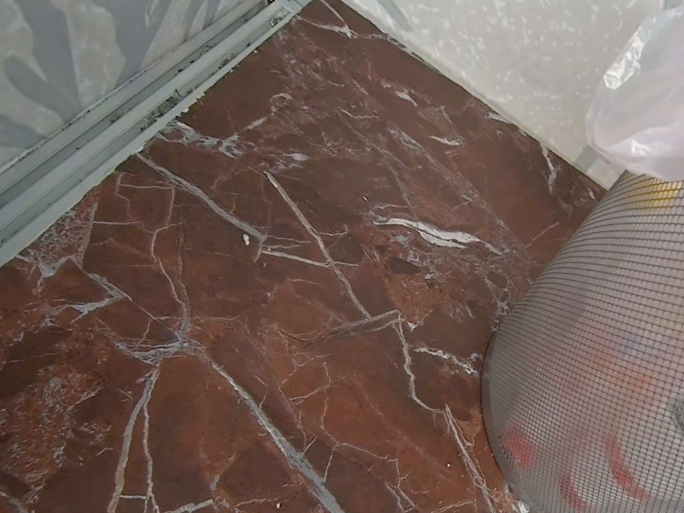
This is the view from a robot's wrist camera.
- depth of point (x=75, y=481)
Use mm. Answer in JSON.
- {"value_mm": 302}
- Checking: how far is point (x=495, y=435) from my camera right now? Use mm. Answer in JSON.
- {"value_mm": 338}
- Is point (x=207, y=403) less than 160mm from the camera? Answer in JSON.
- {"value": false}
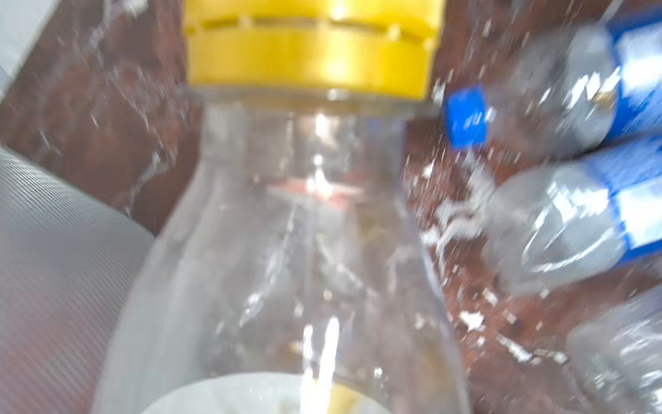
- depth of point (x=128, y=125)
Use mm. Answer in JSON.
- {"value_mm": 361}
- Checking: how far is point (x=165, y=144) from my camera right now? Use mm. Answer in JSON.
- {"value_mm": 348}
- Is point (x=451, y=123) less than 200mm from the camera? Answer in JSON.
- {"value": false}
